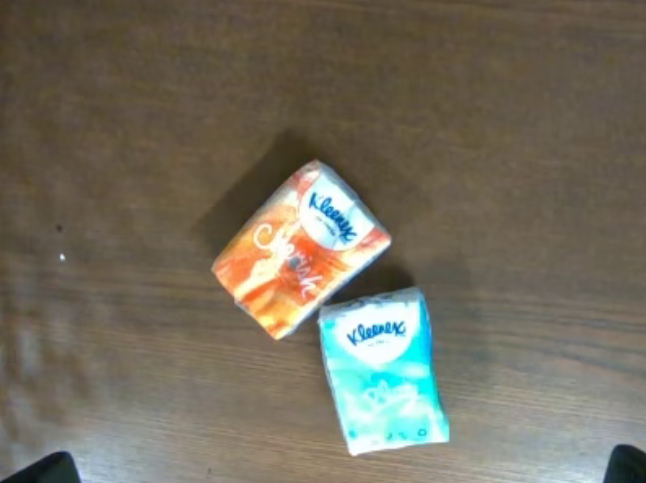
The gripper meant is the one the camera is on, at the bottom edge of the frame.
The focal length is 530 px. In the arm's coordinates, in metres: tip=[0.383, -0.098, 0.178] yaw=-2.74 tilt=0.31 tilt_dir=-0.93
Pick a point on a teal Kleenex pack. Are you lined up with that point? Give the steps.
Teal Kleenex pack: at (375, 329)
Going straight down, the gripper lands at: (370, 311)
Gap right in the picture ~ 0.002 m
Gap up in the picture ~ -0.008 m
Picture right, in the arm's axes = (cos(yaw), sin(yaw)) = (cos(-2.74), sin(-2.74)) = (-0.920, -0.391)
Picture up, in the arm's axes = (-sin(yaw), cos(yaw)) = (0.391, -0.920)
Move = gap right * picture right + gap up * picture up = 0.002 * (-0.920, -0.391) + (-0.008) * (0.391, -0.920) = (-0.005, 0.007) m
New position = tip + move = (0.383, -0.098) + (-0.005, 0.007) = (0.378, -0.091) m
Length of the move = sqrt((-0.005)**2 + 0.007**2) = 0.009 m
Lined up (within 0.02 m)? 0.009 < 0.02, so yes
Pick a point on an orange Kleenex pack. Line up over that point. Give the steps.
Orange Kleenex pack: at (309, 239)
Going straight down, the gripper lands at: (370, 311)
Gap right in the picture ~ -0.029 m
Gap up in the picture ~ 0.033 m
Picture right, in the arm's axes = (cos(yaw), sin(yaw)) = (cos(-2.74), sin(-2.74)) = (-0.920, -0.391)
Picture up, in the arm's axes = (-sin(yaw), cos(yaw)) = (0.391, -0.920)
Move = gap right * picture right + gap up * picture up = -0.029 * (-0.920, -0.391) + 0.033 * (0.391, -0.920) = (0.040, -0.019) m
New position = tip + move = (0.383, -0.098) + (0.040, -0.019) = (0.423, -0.117) m
Length of the move = sqrt(0.040**2 + (-0.019)**2) = 0.044 m
Lined up before moving (within 0.02 m)? 0.044 >= 0.02, so no
